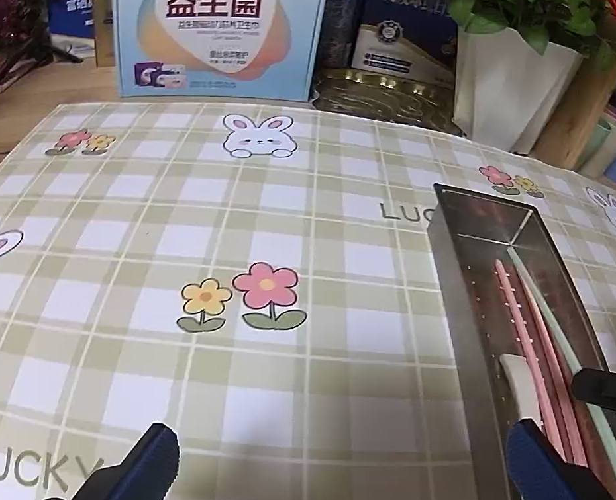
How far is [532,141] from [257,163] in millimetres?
385

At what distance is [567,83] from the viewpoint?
41.0cm

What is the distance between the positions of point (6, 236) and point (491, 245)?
0.40 meters

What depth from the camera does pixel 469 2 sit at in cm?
34.4

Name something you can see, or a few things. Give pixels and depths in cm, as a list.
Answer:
- beige spoon [516, 377]: 22.3 cm
- brass dish [383, 93]: 60.3 cm
- long steel tray [475, 344]: 20.2 cm
- boxed product [217, 17]: 44.7 cm

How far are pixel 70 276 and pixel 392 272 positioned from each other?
0.22 metres

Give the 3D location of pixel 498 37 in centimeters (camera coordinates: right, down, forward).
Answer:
(20.7, -25.2, 38.4)

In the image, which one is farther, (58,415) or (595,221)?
(595,221)

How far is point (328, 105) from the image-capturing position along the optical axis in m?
0.53

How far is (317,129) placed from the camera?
0.42 m

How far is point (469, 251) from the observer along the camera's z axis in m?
0.31

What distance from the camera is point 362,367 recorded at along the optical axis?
0.22m

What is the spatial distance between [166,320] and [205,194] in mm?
123

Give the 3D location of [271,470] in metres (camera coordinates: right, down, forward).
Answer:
(-0.019, 0.104, 0.174)

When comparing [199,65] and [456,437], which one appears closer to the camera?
[456,437]

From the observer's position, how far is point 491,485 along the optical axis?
157mm

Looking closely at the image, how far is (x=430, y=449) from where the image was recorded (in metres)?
0.19

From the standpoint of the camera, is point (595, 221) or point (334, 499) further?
point (595, 221)
